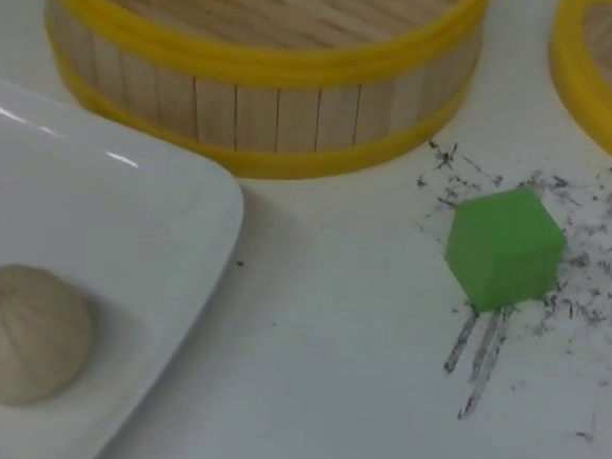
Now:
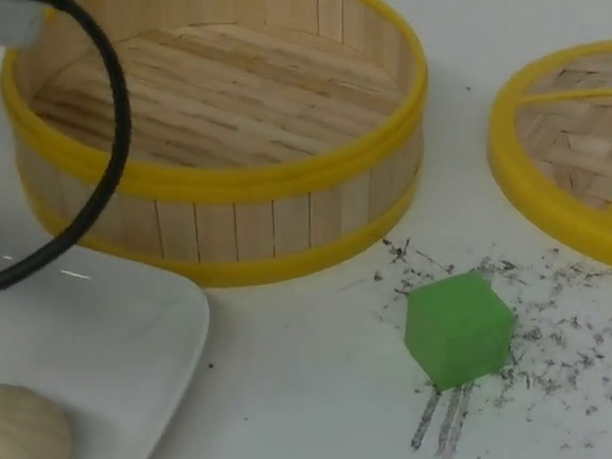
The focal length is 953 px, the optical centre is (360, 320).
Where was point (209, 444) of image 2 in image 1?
[234, 347]
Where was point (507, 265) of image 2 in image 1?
[559, 182]
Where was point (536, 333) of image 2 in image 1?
[584, 259]
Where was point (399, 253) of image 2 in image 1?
[446, 158]
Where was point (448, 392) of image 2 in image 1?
[486, 314]
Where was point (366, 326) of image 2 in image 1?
[405, 235]
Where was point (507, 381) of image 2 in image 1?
[549, 308]
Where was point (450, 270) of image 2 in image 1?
[498, 181]
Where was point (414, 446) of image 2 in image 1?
[447, 369]
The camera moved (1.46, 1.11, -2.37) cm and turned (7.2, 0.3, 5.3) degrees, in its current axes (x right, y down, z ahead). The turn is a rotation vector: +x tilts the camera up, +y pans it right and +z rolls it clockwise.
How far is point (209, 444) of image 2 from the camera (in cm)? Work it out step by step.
Same point in image 1: (234, 347)
Lens distortion: small
Corrected for the turn = (234, 347) rotated by (-7.2, -0.3, -5.3) degrees = (236, 480)
Parallax in y = 480 − 444 = 36 px
Pixels from centre = 480 − 320 = 160 px
Depth = (focal length × move down − pixels from centre × move ahead) ÷ parallax = (953 × 1.11 − 160 × (-2.37)) ÷ 36 = (1057.83 − (-379.2)) ÷ 36 = 1437.03 ÷ 36 = 39.9 cm
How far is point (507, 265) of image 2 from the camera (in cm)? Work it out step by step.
Same point in image 1: (559, 182)
Lens distortion: small
Corrected for the turn = (559, 182) rotated by (-7.2, -0.3, -5.3) degrees = (544, 285)
Parallax in x = 544 − 507 = 37 px
Pixels from centre = 544 − 360 = 184 px
Depth = (focal length × move right − pixels from centre × move ahead) ÷ parallax = (953 × 1.46 − 184 × (-2.37)) ÷ 37 = (1391.38 − (-436.08)) ÷ 37 = 1827.46 ÷ 37 = 49.4 cm
